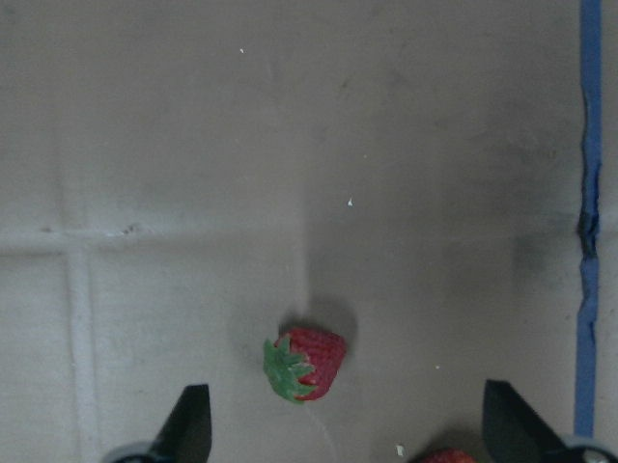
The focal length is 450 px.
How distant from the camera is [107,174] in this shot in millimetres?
200

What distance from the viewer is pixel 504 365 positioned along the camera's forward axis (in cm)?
21.6

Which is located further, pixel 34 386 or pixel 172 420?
pixel 34 386

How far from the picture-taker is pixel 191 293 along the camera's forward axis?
0.206 m

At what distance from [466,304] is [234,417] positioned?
0.123 metres

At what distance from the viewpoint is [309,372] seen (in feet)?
0.596

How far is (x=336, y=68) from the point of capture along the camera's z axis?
20.0 centimetres

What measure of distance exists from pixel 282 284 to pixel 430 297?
2.76 inches

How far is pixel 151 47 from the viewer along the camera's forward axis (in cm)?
19.6

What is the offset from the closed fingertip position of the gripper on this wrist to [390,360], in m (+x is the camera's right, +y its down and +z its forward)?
(0.025, 0.003, 0.054)

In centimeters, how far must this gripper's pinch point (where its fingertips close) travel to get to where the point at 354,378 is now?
5.6

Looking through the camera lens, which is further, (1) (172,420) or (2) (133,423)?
(2) (133,423)

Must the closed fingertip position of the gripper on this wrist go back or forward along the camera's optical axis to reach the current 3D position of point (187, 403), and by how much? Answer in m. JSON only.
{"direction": "back", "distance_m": 0.030}

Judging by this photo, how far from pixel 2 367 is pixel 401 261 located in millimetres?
192

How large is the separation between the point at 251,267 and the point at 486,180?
0.116 meters

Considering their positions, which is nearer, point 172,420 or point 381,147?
point 172,420

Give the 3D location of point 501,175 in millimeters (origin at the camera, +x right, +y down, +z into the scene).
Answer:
(87, -25, 208)

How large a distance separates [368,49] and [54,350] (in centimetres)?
19.9

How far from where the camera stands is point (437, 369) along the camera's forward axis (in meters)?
0.215

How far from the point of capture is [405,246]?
0.209m

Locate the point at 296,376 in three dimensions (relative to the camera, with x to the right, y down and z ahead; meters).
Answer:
(-0.007, 0.060, 0.181)

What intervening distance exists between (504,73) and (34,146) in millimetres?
214

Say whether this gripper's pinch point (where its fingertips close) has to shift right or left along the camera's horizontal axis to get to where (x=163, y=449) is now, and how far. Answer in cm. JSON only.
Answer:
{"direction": "left", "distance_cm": 4.8}

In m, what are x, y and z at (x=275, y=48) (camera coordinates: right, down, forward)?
(-0.017, -0.080, 0.198)

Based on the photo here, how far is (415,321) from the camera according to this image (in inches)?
8.35
